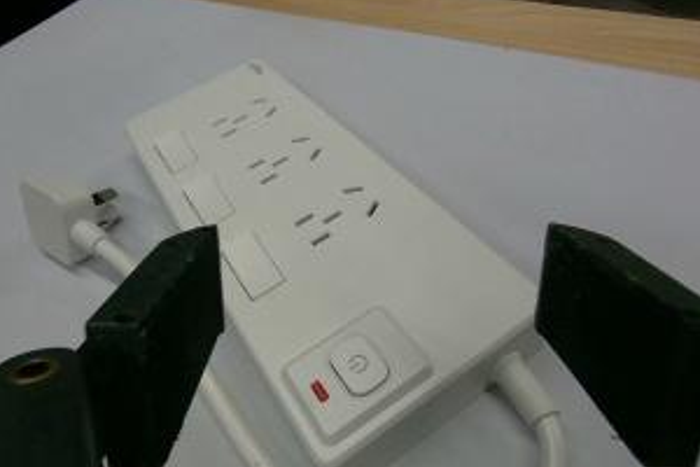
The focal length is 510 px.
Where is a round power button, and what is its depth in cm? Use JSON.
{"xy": [358, 365], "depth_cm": 15.0}
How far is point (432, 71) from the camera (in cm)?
29.1
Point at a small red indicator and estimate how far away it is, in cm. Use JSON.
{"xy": [318, 388], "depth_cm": 14.6}
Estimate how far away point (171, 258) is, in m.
0.09
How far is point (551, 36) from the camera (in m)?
0.33
